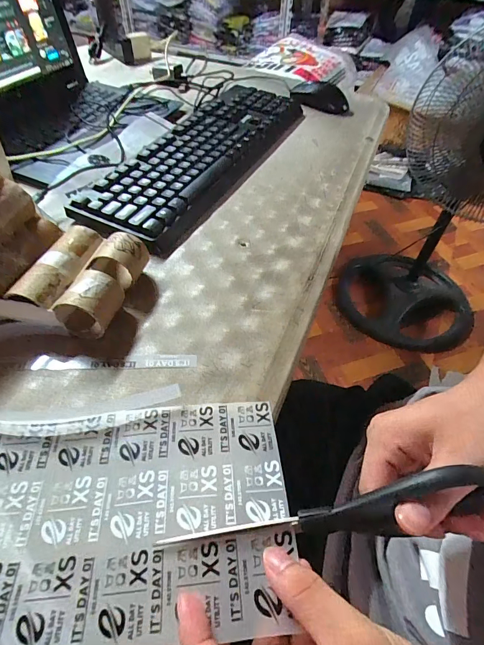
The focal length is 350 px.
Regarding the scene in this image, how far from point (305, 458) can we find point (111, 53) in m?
0.954

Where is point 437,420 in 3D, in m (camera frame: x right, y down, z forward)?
(0.115, 0.058, 0.208)

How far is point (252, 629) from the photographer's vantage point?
0.176 metres

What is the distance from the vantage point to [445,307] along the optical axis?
1398mm

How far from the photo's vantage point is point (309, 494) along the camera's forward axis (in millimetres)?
390

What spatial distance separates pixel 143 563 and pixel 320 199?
439mm

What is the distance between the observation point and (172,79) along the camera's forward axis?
67.0 cm

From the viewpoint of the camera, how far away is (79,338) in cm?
31.2

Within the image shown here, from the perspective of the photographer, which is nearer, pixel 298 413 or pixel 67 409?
pixel 67 409

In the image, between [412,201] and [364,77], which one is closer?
[412,201]

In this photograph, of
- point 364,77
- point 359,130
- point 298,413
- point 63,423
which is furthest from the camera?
point 364,77

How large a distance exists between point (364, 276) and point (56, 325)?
4.583ft

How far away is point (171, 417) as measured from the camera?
25.6 cm

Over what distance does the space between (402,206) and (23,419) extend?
6.989 feet

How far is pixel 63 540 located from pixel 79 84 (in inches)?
29.47

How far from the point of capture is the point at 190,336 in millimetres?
317

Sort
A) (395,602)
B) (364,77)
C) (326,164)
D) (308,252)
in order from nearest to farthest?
(395,602), (308,252), (326,164), (364,77)

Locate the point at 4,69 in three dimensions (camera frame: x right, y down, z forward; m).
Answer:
(-0.370, -0.395, 0.550)

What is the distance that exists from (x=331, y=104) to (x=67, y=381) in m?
0.667

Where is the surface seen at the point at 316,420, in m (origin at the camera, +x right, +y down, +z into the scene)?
(0.094, 0.124, 0.444)

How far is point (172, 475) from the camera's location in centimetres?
22.7

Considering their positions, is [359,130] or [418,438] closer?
[418,438]

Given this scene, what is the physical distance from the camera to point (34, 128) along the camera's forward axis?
545 mm
